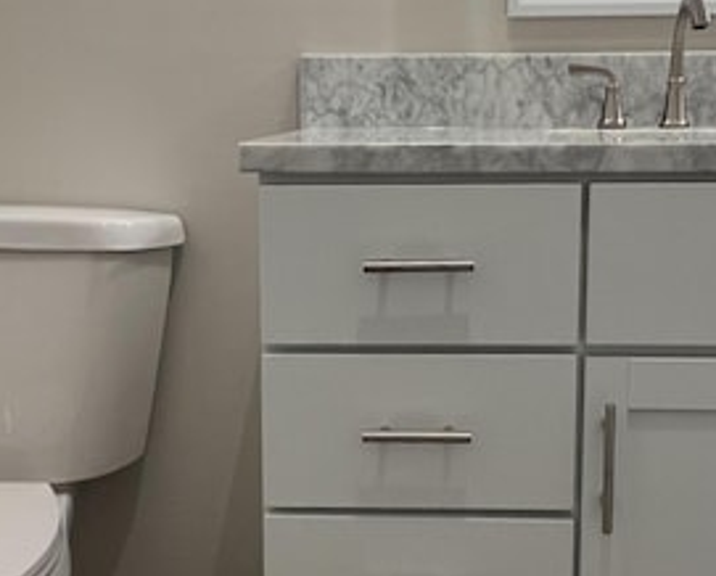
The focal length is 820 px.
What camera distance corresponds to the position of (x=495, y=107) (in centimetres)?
120

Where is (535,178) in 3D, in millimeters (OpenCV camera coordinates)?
(177, -109, 783)

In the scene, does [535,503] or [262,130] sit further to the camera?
[262,130]

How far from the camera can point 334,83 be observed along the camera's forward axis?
122 centimetres

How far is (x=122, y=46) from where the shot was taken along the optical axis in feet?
4.21

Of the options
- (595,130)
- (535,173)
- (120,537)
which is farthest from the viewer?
(120,537)

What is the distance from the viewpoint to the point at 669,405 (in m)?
0.80

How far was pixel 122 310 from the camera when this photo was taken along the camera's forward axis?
122 centimetres

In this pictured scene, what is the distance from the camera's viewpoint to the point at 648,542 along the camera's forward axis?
2.72ft

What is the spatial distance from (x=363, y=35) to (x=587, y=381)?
67cm

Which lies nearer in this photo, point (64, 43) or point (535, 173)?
point (535, 173)

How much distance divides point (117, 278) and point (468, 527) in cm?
62

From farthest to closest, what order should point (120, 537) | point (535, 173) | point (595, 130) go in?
point (120, 537)
point (595, 130)
point (535, 173)

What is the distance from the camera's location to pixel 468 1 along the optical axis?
3.90ft

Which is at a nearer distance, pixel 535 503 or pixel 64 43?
pixel 535 503

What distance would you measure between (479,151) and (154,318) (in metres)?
0.66

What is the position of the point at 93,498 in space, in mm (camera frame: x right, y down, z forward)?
(-410, 329, 1444)

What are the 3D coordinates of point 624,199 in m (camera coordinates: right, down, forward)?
(0.26, -0.09, 0.77)

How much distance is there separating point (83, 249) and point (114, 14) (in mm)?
376

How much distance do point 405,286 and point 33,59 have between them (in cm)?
80

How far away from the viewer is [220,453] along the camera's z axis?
1391 millimetres

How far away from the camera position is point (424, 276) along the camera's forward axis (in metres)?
0.82

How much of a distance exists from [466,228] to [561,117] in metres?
0.47
